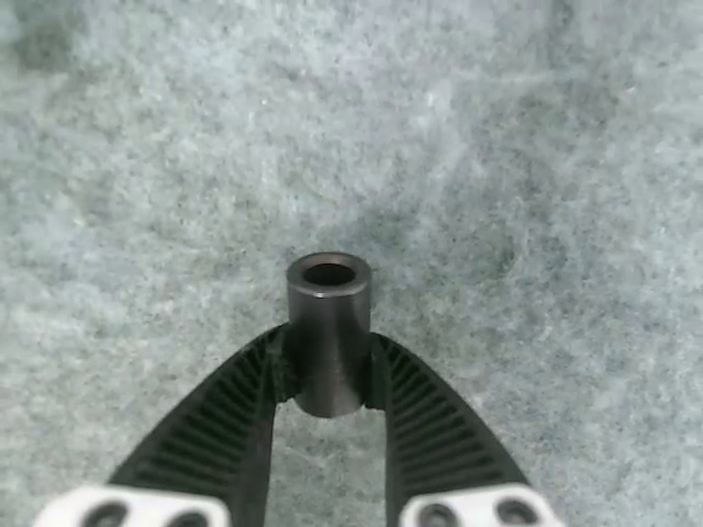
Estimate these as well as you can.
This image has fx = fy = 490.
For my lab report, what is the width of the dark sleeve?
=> 1.8 centimetres.
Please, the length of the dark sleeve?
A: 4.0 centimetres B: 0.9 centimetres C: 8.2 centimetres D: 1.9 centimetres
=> A: 4.0 centimetres
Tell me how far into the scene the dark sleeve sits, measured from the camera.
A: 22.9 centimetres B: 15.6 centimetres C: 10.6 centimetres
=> C: 10.6 centimetres
